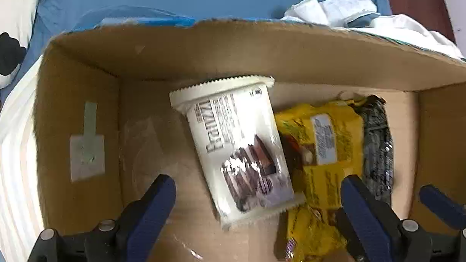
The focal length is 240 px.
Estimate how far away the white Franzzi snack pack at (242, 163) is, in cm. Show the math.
Real size ≈ 11.2 cm
Opposite edges: (219, 79), (257, 218)
Apparent size = √((257 − 219)² + (218 − 79)²) = 144 px
Depth = focal length × real size / apparent size = 240 × 11.2 / 144 = 18.7 cm
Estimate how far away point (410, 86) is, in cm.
20.6
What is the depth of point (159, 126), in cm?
18.7
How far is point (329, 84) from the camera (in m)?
0.21
